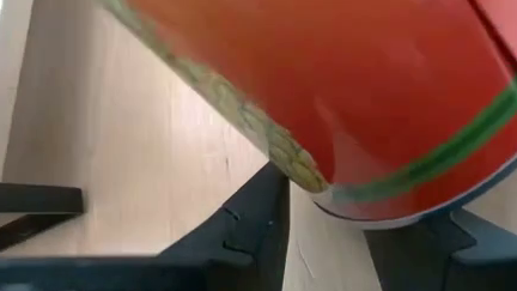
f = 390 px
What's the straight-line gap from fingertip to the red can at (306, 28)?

2.4in, roughly.

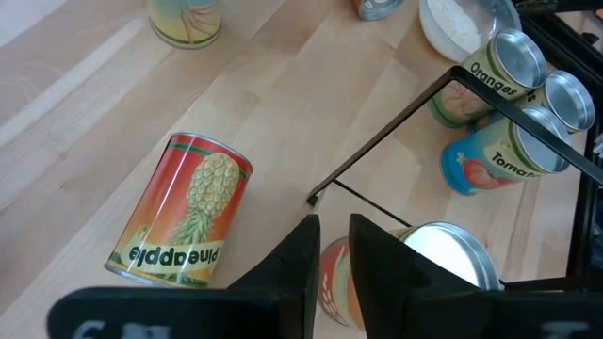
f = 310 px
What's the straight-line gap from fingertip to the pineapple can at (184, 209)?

4.8in, roughly.

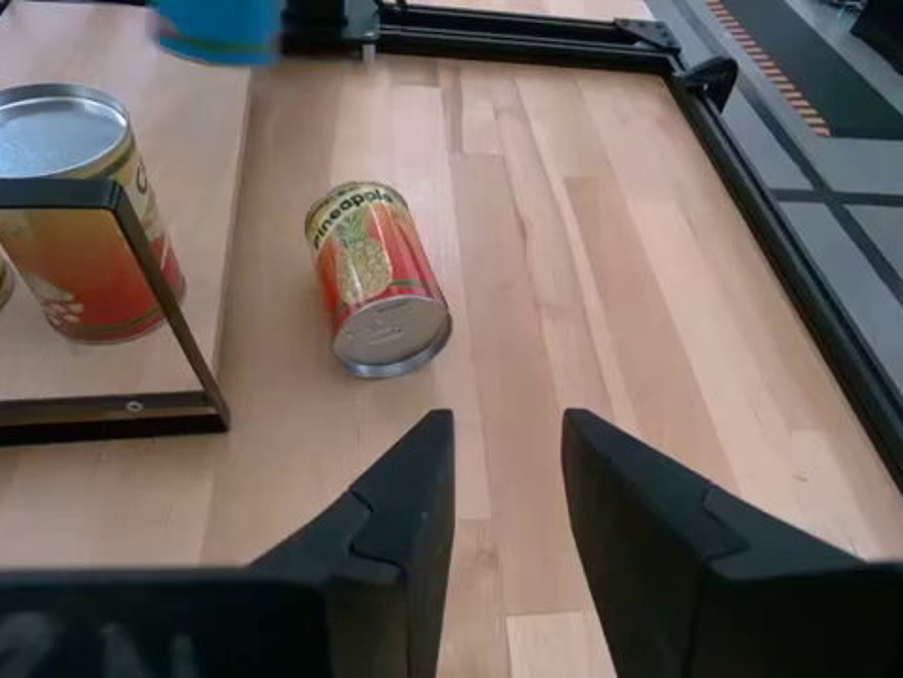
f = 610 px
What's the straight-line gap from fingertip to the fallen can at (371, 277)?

8.8in, roughly.

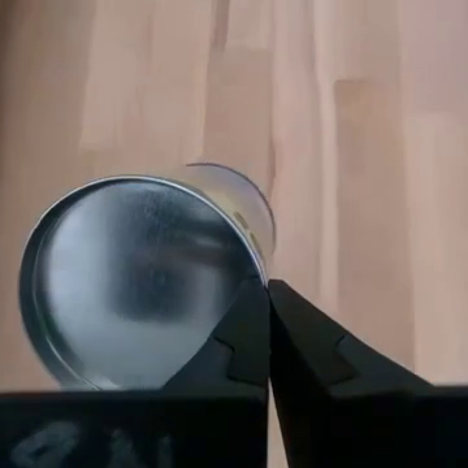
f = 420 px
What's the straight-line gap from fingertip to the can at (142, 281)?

1.4in, roughly.

